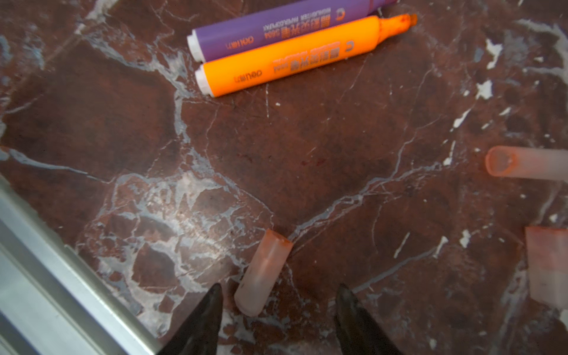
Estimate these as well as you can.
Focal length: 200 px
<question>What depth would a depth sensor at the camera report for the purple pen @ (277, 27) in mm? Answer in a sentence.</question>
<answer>The camera is separated from the purple pen @ (277, 27) by 105 mm.</answer>
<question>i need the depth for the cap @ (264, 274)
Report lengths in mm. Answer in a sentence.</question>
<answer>From where the picture was taken, the cap @ (264, 274) is about 96 mm away.</answer>
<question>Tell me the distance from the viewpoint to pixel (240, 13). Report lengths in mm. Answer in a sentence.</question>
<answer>The camera's distance to pixel (240, 13) comes out to 118 mm.</answer>
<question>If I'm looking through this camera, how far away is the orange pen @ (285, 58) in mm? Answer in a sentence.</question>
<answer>The camera sees the orange pen @ (285, 58) at a depth of 103 mm.</answer>
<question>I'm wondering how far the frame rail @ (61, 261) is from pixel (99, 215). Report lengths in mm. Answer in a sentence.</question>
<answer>From pixel (99, 215) to the frame rail @ (61, 261) it is 29 mm.</answer>
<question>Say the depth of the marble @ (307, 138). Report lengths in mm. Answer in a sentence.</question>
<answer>The marble @ (307, 138) is at a depth of 113 mm.</answer>
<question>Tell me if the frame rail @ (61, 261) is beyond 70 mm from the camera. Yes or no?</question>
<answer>yes</answer>
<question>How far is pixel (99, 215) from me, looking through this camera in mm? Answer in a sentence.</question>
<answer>The range from the camera to pixel (99, 215) is 109 mm.</answer>
